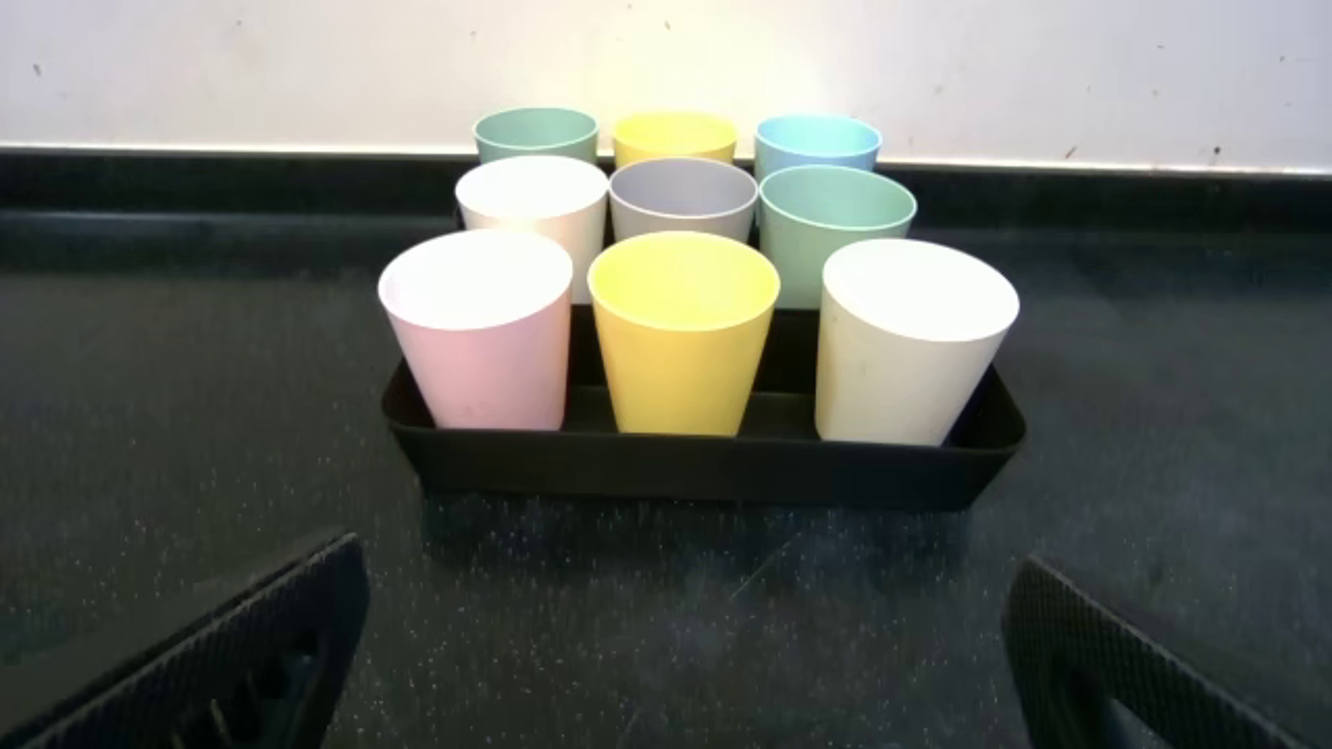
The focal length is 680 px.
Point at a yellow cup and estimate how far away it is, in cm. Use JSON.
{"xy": [681, 283], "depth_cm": 30.2}
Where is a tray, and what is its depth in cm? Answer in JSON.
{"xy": [775, 465], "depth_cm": 26.6}
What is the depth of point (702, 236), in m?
0.29
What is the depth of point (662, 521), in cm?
27.8
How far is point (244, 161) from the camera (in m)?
0.47
